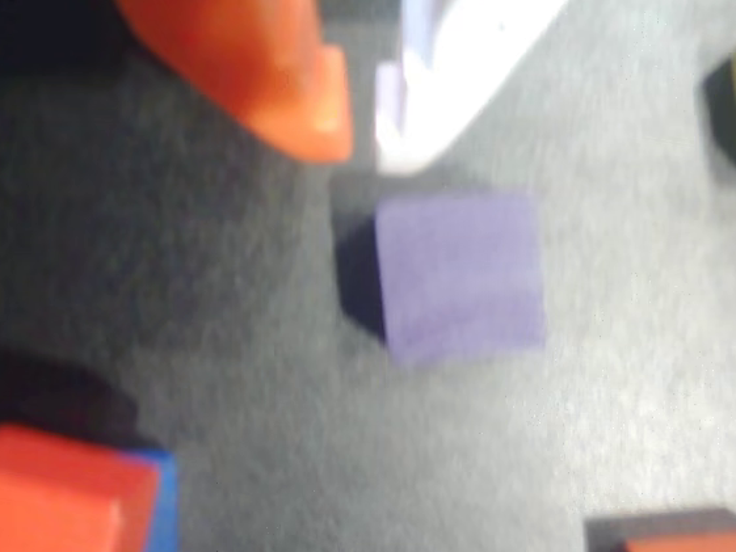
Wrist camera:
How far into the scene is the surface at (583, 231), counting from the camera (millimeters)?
190 millimeters.
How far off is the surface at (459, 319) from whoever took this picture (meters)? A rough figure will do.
0.16 meters.
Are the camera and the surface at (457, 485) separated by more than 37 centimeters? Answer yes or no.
No.
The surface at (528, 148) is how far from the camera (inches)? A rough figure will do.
8 inches.
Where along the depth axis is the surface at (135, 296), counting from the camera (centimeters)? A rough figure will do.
19 centimeters.
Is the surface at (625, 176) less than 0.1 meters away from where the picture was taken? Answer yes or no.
No.
